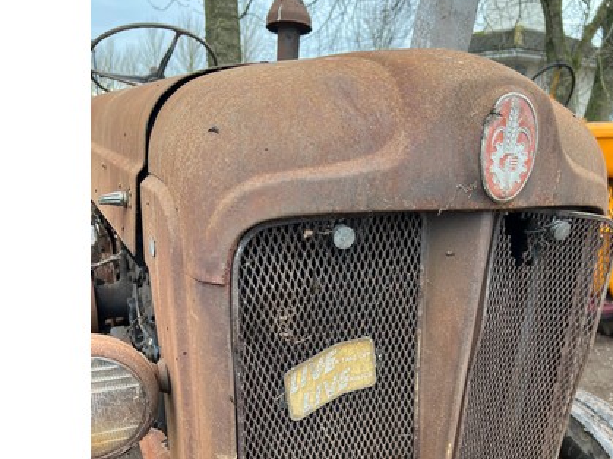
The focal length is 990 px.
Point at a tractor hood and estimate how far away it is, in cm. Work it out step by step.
Location: (329, 146)
Edges: (92, 155), (588, 133)
Size in pixels = sqrt((588 - 92)^2 + (155 - 133)^2) = 496 px
Real size ≈ 68.3 cm
Distance = focal length * real size / size in pixels = 990 * 68.3 / 496 = 136.3 cm
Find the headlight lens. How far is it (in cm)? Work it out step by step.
Location: (119, 398)
Edges: (117, 455), (122, 342)
Size in pixels = sqrt((122 - 117)^2 + (455 - 342)^2) = 113 px
Real size ≈ 17.2 cm
Distance = focal length * real size / size in pixels = 990 * 17.2 / 113 = 150.7 cm
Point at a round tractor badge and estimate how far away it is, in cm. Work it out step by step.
Location: (508, 146)
Edges: (499, 200), (517, 94)
Size in pixels = sqrt((517 - 499)^2 + (200 - 94)^2) = 108 px
Real size ≈ 15.2 cm
Distance = focal length * real size / size in pixels = 990 * 15.2 / 108 = 139.3 cm
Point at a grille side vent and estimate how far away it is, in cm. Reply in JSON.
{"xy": [525, 361], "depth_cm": 168.9}
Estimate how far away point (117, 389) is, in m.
1.498
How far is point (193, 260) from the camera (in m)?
1.355
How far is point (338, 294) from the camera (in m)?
1.439
